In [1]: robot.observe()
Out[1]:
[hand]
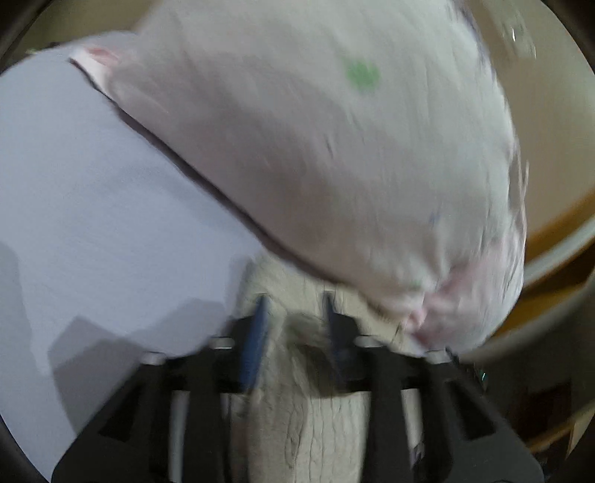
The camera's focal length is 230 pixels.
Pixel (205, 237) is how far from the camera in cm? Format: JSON {"value_cm": 15.2}
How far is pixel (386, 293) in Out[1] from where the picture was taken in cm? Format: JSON {"value_cm": 24.9}
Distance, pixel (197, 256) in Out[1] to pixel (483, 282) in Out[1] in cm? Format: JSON {"value_cm": 49.8}
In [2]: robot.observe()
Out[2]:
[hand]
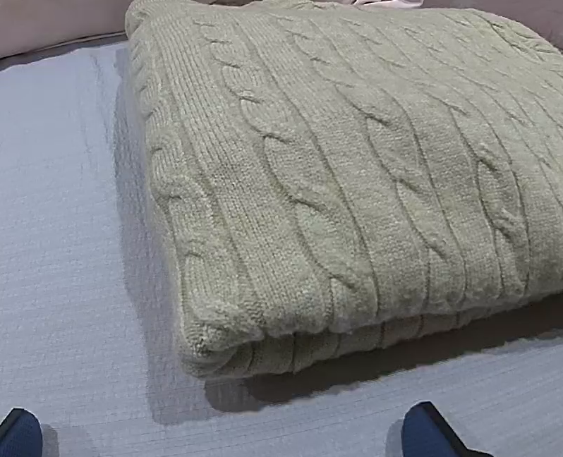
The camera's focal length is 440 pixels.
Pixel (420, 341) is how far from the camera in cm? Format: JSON {"value_cm": 12.9}
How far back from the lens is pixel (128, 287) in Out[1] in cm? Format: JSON {"value_cm": 9.7}
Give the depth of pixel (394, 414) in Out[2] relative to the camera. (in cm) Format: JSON {"value_cm": 11.2}
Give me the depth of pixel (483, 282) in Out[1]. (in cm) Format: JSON {"value_cm": 34.2}
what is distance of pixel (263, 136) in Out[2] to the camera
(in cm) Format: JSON {"value_cm": 11.6}
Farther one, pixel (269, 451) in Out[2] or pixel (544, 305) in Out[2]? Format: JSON {"value": "pixel (544, 305) in Out[2]"}
